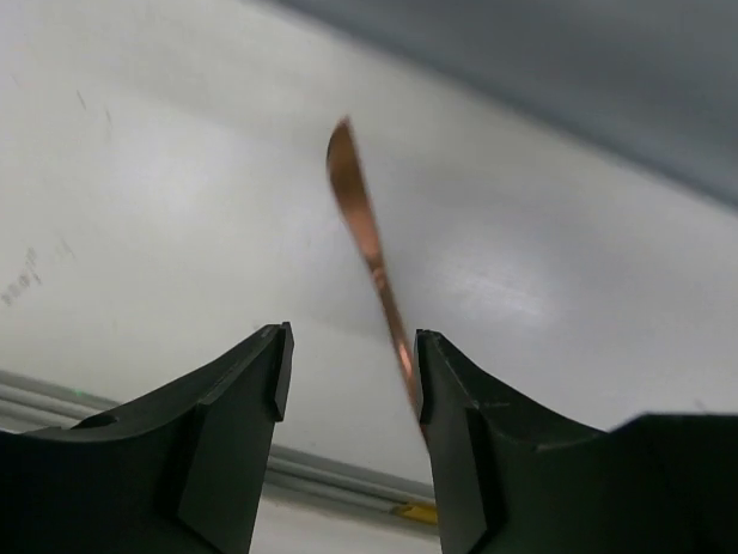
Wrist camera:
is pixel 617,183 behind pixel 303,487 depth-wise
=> Nope.
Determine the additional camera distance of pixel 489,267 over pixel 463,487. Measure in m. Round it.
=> Depth-wise, pixel 489,267 exceeds pixel 463,487 by 0.15m.
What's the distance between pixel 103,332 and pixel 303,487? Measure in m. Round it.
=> The vector from pixel 103,332 to pixel 303,487 has a length of 0.16m.
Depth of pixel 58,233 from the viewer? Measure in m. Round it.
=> The camera is separated from pixel 58,233 by 0.22m.
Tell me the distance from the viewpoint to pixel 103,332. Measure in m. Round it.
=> From the lens, pixel 103,332 is about 0.25m away.
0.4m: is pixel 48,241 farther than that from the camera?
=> Nope.
